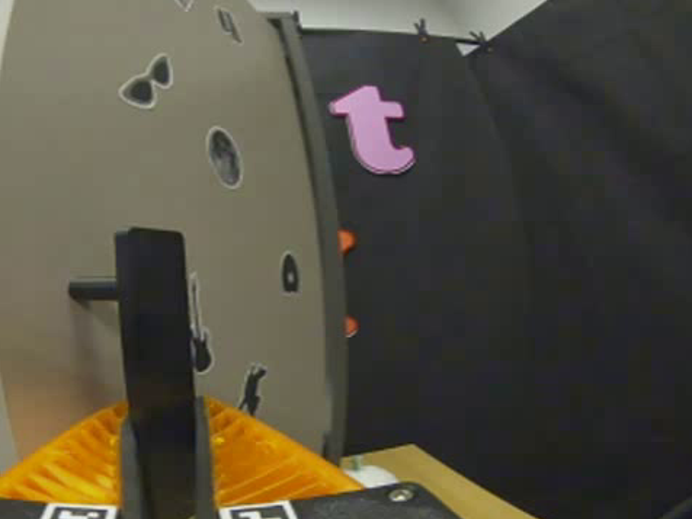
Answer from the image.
depth reading for pixel <403, 119>	97 cm.
lens-to-pixel <391, 214> distance	95 cm.
sensor-to-pixel <122, 496> distance	7 cm.
viewer distance to pixel <28, 336>	11 cm.
farther from camera (pixel <477, 249> vs pixel <183, 413>)	Pixel <477, 249>.
camera range to pixel <468, 329>	97 cm.
